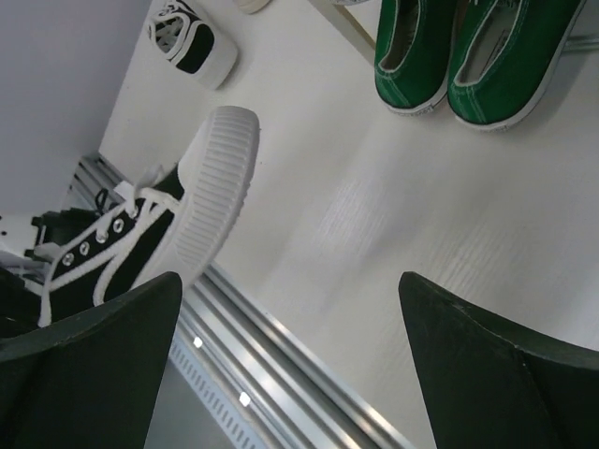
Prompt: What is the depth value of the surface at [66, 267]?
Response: Estimated at 241 millimeters.

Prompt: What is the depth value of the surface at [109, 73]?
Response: Estimated at 766 millimeters.

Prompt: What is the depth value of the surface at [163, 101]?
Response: Estimated at 638 millimeters.

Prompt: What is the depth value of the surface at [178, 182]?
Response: Estimated at 219 millimeters.

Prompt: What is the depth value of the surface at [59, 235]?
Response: Estimated at 523 millimeters.

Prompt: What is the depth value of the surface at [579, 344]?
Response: Estimated at 270 millimeters.

